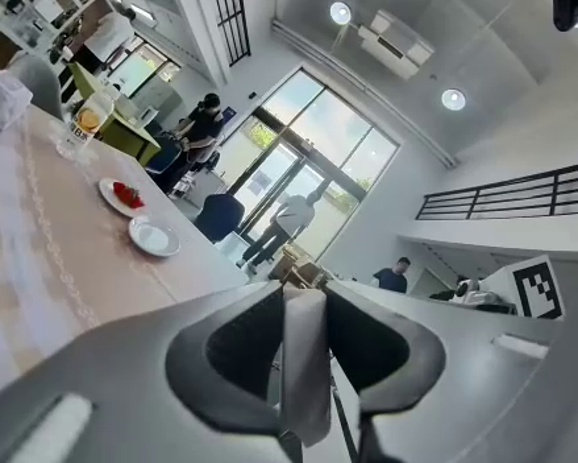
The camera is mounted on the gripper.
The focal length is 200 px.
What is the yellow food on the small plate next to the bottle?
It's red, not yellow; it looks like strawberries.
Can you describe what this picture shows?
A tilted view past a dark gripper shows a covered table with a bottle and two small plates, one holding red food, in a bright, high-ceilinged room with people and large windows in the background.
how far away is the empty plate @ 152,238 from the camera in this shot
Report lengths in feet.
1.3
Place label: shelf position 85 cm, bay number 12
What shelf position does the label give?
The label gives a shelf position of 85 cm.
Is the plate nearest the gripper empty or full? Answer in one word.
Empty
